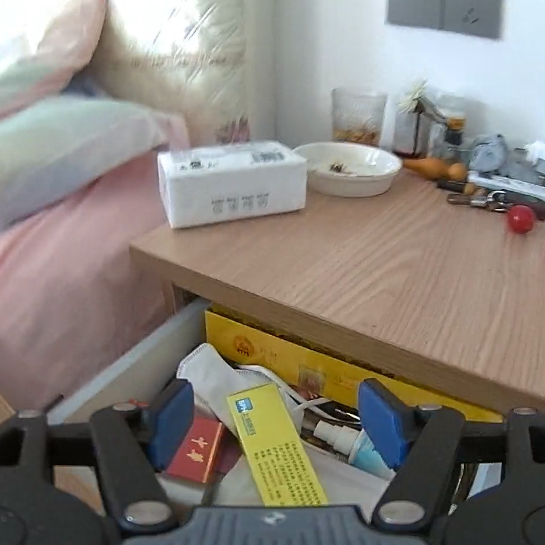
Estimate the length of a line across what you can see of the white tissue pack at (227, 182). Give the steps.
Actual size ≈ 13.9 cm
Opposite edges: (160, 191), (306, 172)
Size in the image = √((306 - 160)² + (191 - 172)²) = 147 px
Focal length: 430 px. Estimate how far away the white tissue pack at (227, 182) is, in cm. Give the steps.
Depth = focal length × actual size / size in the image = 430 × 13.9 / 147 = 40.7 cm
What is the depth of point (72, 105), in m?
0.487
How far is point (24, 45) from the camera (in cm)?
64.0
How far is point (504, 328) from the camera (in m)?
0.280
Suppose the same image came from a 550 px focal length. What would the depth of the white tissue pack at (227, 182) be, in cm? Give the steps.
Depth = focal length × actual size / size in the image = 550 × 13.9 / 147 = 52.0 cm
